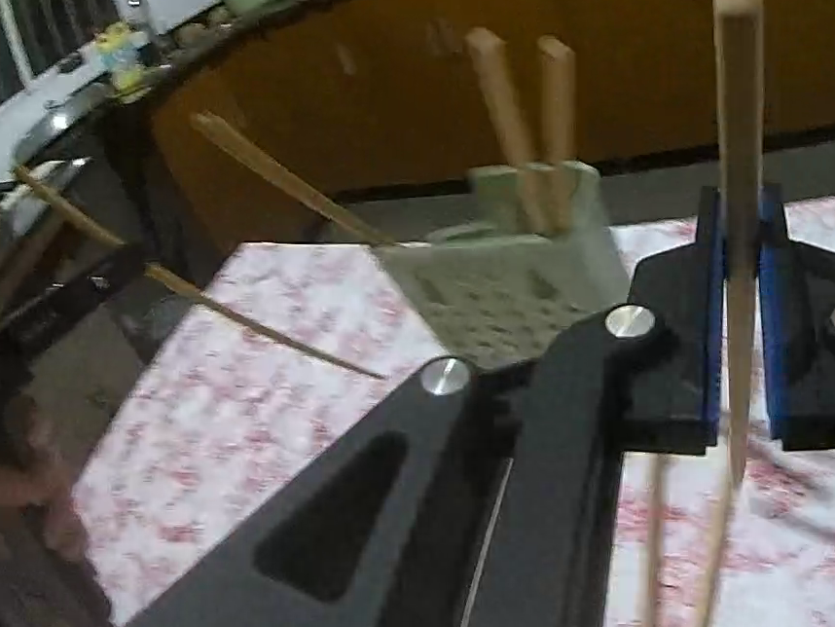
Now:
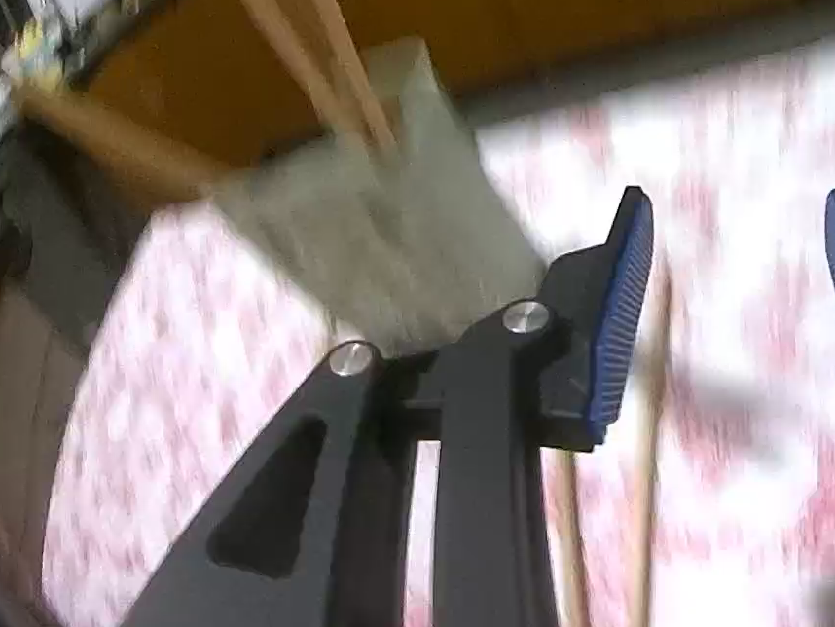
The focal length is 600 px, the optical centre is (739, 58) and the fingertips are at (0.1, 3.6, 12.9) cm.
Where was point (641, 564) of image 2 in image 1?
[709, 579]
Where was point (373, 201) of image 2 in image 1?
[534, 263]
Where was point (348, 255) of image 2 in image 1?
[506, 309]
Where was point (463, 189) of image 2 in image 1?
[607, 265]
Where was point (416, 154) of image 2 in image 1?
[578, 232]
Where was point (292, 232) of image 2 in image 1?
[448, 281]
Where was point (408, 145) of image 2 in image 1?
[574, 225]
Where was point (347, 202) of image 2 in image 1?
[510, 262]
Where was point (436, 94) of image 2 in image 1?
[595, 181]
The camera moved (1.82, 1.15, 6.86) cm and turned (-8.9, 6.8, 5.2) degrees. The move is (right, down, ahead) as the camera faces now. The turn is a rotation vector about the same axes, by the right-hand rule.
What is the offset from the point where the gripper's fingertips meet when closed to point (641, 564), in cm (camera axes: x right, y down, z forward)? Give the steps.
In image 1: (709, 579)
Lens distortion: too large to triangulate
Depth by eye: about 17.0 cm
Right of the camera: about -3.8 cm
Down from the camera: about 19.9 cm
Offset = (right, down, depth) - fingertips = (-3.8, 19.9, 17.0) - (0.1, 3.6, 12.9) = (-3.9, 16.3, 4.1) cm
Between the fingers? no
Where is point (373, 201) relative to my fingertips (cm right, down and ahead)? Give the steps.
In image 1: (534, 263)
Lens distortion: too large to triangulate
Depth by eye: about 19.7 cm
Right of the camera: about -14.2 cm
Down from the camera: about 5.6 cm
Offset = (right, down, depth) - fingertips = (-14.2, 5.6, 19.7) - (0.1, 3.6, 12.9) = (-14.3, 2.0, 6.8) cm
Between the fingers? no
